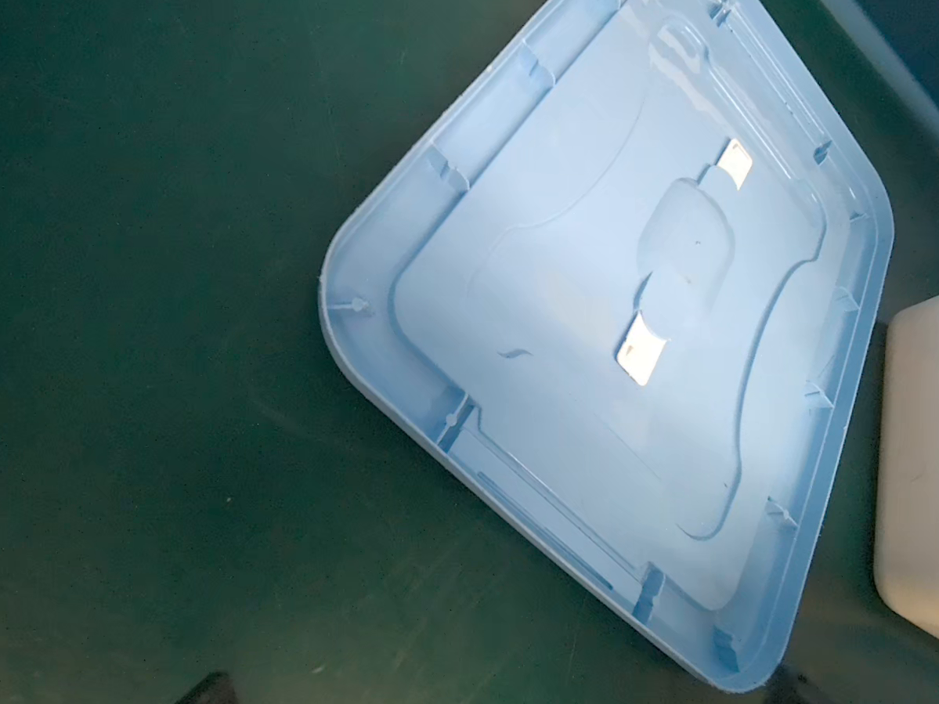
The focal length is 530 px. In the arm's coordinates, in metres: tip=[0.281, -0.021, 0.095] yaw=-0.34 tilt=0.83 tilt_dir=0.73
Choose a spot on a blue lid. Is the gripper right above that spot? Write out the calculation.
Blue lid: at (604, 326)
Where the gripper would land: (369, 620)
Error right in the picture ≈ 0.093 m
Error up in the picture ≈ 0.102 m
Picture right, in the arm's axes = (cos(yaw), sin(yaw)) = (cos(-0.34), sin(-0.34)) = (0.943, -0.333)
Picture up, in the arm's axes = (-sin(yaw), cos(yaw)) = (0.333, 0.943)
Move = error right * picture right + error up * picture up = 0.093 * (0.943, -0.333) + 0.102 * (0.333, 0.943) = (0.122, 0.065) m
Target = tip + move = (0.281, -0.021) + (0.122, 0.065) = (0.403, 0.044) m
Distance to move = sqrt(0.122^2 + 0.065^2) = 0.138 m
Lined up (within 0.02 m)? 0.138 >= 0.02, so no
